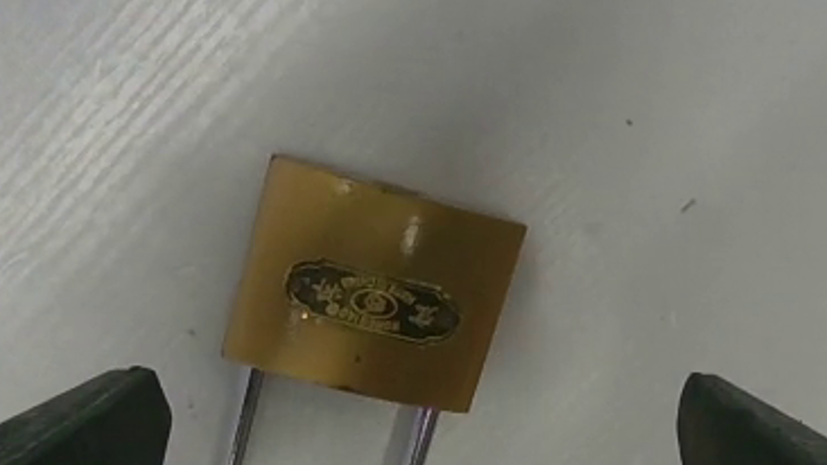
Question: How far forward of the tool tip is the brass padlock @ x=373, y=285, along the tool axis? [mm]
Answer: That'd be 36 mm.

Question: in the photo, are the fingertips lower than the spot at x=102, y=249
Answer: Yes.

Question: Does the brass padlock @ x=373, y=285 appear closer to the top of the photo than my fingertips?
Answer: Yes.

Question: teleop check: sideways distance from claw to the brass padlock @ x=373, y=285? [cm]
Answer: About 1.1 cm left.

